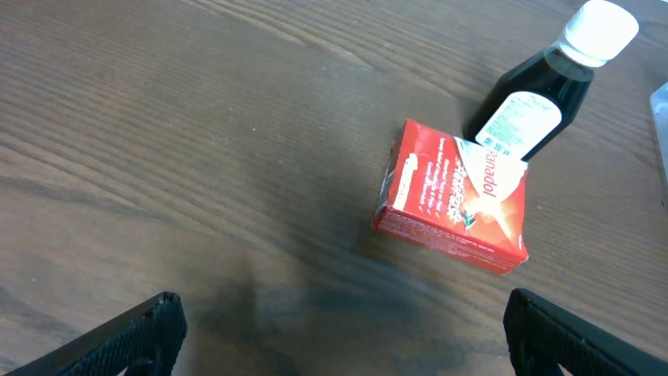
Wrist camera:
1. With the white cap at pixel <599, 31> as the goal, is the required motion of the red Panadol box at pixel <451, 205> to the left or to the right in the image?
right
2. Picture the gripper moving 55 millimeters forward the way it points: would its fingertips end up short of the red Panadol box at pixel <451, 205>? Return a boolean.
true
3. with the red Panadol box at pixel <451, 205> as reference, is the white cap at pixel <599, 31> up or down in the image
up
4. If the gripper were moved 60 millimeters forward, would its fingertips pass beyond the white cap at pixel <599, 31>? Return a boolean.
false
